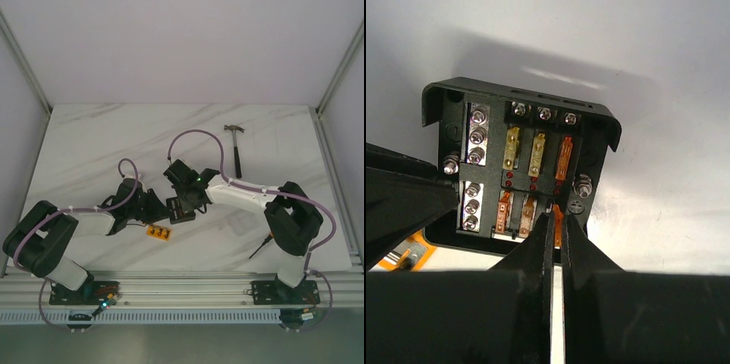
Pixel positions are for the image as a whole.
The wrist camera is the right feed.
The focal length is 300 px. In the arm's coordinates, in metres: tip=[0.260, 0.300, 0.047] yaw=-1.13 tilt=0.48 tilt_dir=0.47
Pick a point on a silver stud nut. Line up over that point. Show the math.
Silver stud nut: at (582, 186)
Going straight down, the gripper lands at: (553, 210)
Error right in the picture ≈ 0.015 m
Error up in the picture ≈ 0.013 m
Picture right, in the arm's axes = (cos(yaw), sin(yaw)) = (cos(-1.13), sin(-1.13)) = (0.427, -0.904)
Picture up, in the arm's axes = (-sin(yaw), cos(yaw)) = (0.904, 0.427)
Move = error right * picture right + error up * picture up = 0.015 * (0.427, -0.904) + 0.013 * (0.904, 0.427) = (0.018, -0.008) m
Target = tip + move = (0.260, 0.300) + (0.018, -0.008) = (0.278, 0.292) m
Distance to move = sqrt(0.018^2 + (-0.008)^2) = 0.01970 m
Already lined up (within 0.02 m)? 0.01970 < 0.02, so yes
